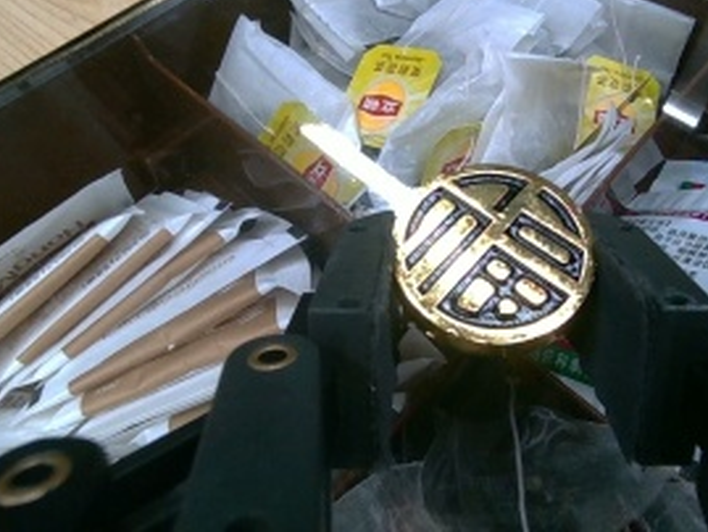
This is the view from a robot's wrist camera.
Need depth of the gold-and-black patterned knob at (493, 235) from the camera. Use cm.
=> 9.2 centimetres
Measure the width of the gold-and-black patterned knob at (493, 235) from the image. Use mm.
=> 30 millimetres
